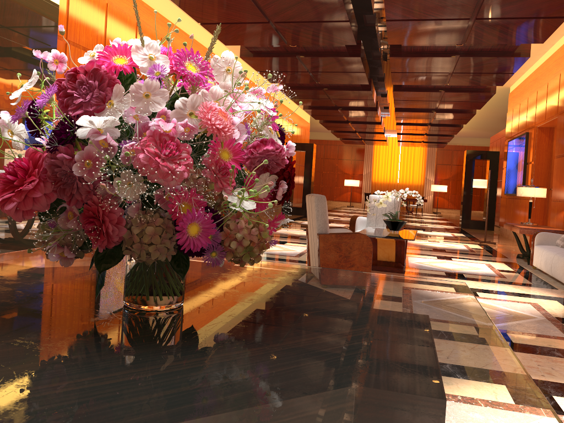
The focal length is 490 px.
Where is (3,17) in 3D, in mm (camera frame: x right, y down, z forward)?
(-2899, -1813, 5082)

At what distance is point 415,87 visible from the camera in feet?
35.5

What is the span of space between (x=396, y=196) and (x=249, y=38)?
10.9 feet

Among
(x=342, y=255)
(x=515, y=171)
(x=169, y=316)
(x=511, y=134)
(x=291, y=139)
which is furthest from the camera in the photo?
(x=291, y=139)

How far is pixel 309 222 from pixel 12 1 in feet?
13.0

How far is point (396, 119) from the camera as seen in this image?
50.2ft

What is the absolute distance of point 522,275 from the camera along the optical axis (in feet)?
22.2

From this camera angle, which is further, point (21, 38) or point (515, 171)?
point (515, 171)

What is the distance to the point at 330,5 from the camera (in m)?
6.00

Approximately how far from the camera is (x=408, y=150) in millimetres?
27037

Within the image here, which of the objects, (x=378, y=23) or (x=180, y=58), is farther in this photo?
(x=378, y=23)

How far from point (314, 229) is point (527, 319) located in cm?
211

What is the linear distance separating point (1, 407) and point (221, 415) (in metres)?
0.28

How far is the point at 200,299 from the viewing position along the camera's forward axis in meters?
1.25

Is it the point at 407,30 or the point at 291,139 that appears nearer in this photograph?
the point at 407,30

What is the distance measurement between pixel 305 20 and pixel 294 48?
1.77 meters

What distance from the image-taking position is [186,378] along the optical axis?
2.46ft

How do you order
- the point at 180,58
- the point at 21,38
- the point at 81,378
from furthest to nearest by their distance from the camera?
the point at 21,38 → the point at 180,58 → the point at 81,378

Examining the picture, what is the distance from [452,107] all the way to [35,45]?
10.0 m

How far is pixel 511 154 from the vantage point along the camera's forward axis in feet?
41.2

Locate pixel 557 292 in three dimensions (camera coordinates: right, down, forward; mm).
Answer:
(3182, 1163, 5634)

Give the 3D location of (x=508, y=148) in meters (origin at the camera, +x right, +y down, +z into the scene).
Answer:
(6.03, -1.16, 13.02)

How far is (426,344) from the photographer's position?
993 mm
